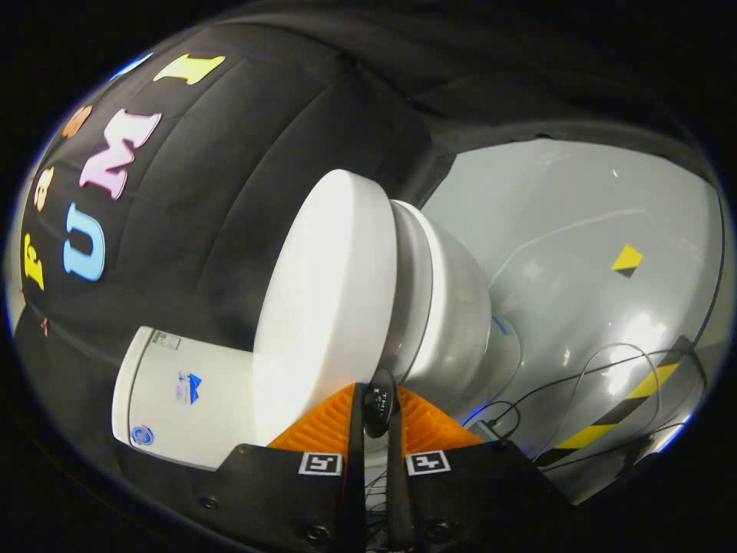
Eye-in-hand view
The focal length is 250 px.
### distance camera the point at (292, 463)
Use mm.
Estimated at 59 mm.

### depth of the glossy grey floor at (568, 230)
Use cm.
Its depth is about 37.2 cm.

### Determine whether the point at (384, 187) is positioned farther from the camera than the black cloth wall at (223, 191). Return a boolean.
True

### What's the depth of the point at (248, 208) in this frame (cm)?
It's roughly 69.9 cm from the lens.

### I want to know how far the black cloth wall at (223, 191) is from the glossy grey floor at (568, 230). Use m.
Somewhere around 0.898 m.

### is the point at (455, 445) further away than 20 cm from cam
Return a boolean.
False

